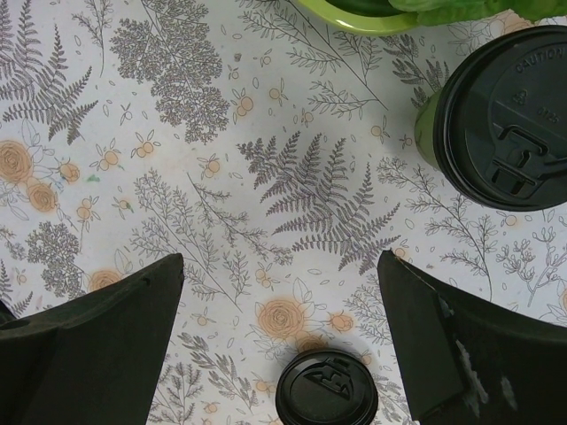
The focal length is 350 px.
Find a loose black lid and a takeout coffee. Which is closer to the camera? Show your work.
Loose black lid: at (326, 390), depth ≈ 32.4 cm
Takeout coffee: at (509, 111), depth ≈ 16.4 cm
Depths: 16.4 < 32.4
Answer: takeout coffee
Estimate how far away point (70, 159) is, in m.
0.315
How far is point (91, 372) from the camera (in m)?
0.079
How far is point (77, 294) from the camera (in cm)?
34.5
